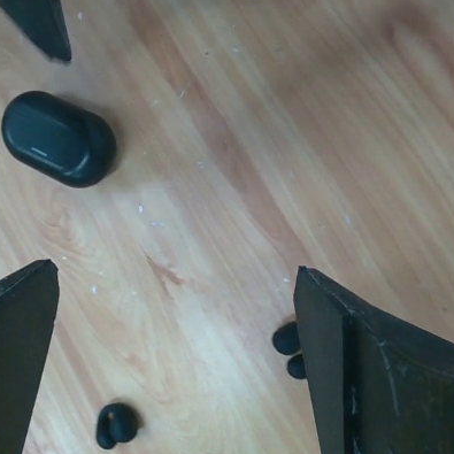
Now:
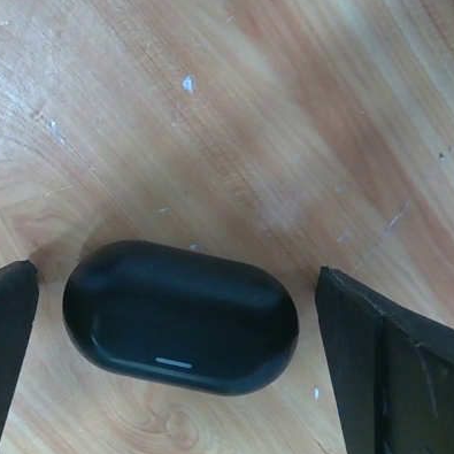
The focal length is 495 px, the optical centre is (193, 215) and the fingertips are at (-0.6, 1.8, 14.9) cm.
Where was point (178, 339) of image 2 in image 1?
[44, 139]
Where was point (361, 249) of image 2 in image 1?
[164, 112]
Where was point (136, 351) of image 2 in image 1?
[23, 141]
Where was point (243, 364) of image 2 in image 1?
[73, 157]
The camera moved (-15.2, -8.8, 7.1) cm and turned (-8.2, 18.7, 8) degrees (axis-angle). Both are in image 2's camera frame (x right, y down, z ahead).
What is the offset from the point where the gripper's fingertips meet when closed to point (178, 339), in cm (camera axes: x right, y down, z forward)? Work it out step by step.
Match in image 1: (44, 139)
Lens distortion: small
Without the rotation = (44, 139) rotated by (8.2, -18.7, -8) degrees = (-186, 82)
Parallax in x = -186 - 178 = -364 px
Pixels from centre = -186 - 193 = -379 px
Depth = (focal length × move right - pixels from centre × move ahead) / parallax = (495 × (-15.2) - (-379) × 7.1) / (-364) = (-7524 - (-2690.9)) / (-364) = -4833.1 / (-364) = 13.3 cm
Right of the camera = (x - centre x) × depth / focal length = (178 - 193) × 13.3 / 495 = -0.4 cm
Down from the camera = (y - centre y) × depth / focal length = (339 - 215) × 13.3 / 495 = 3.3 cm
From the fingertips = (right, down, depth) - fingertips = (-0.4, 3.3, 13.3) - (-0.6, 1.8, 14.9) = (0.2, 1.5, -1.6) cm
If I closed now, would that point be between the fingertips? yes
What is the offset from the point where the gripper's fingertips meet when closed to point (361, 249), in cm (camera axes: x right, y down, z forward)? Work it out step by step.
Match in image 1: (164, 112)
Lens distortion: small
Without the rotation = (164, 112) rotated by (8.2, -18.7, -8) degrees = (-34, 41)
Parallax in x = -34 - 361 = -395 px
Pixels from centre = -34 - 193 = -227 px
Depth = (focal length × move right - pixels from centre × move ahead) / parallax = (495 × (-15.2) - (-227) × 7.1) / (-395) = (-7524 - (-1611.7)) / (-395) = -5912.3 / (-395) = 15.0 cm
Right of the camera = (x - centre x) × depth / focal length = (361 - 193) × 15.0 / 495 = 5.1 cm
Down from the camera = (y - centre y) × depth / focal length = (249 - 215) × 15.0 / 495 = 1.0 cm
From the fingertips = (right, down, depth) - fingertips = (5.1, 1.0, 15.0) - (-0.6, 1.8, 14.9) = (5.7, -0.8, 0.1) cm
If I closed now, would that point be between the fingertips? no
